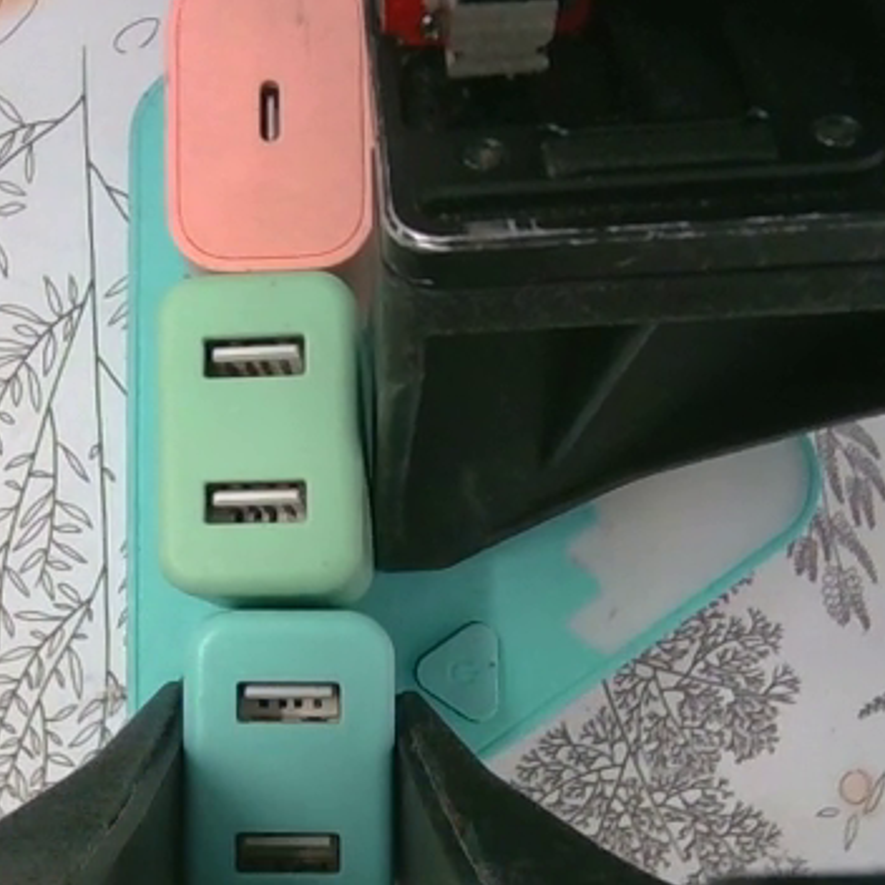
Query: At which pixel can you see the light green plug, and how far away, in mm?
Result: (262, 438), 119 millimeters
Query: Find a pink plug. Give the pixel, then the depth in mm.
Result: (270, 124), 128 millimeters
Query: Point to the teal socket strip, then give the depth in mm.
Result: (627, 551), 211 millimeters
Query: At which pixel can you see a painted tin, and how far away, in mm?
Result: No painted tin in view, so I can't say.
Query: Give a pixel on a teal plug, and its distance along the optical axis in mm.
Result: (290, 778), 118 millimeters
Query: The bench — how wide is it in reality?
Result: I can't tell, because I don't see any bench.
